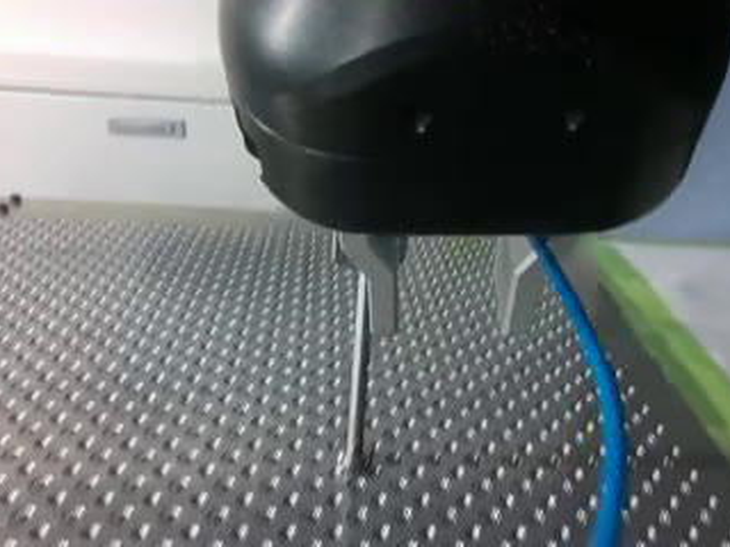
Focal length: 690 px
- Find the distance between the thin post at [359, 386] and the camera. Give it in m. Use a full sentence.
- The thin post at [359, 386] has a depth from the camera of 0.326 metres.
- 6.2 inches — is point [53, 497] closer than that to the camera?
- No
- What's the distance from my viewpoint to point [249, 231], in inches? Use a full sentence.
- In this image, the depth of point [249, 231] is roughly 25.4 inches.
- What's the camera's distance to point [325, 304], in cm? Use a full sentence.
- The range from the camera to point [325, 304] is 51.0 centimetres.
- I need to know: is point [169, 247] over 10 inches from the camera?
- Yes
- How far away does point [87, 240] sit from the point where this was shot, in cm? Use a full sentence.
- Seen from the camera, point [87, 240] lies at a depth of 59.8 centimetres.
